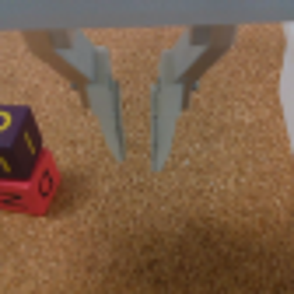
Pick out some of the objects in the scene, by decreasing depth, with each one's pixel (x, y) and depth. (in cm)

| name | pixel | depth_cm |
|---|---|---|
| red block | [33, 197] | 24.3 |
| dark purple block | [19, 131] | 21.8 |

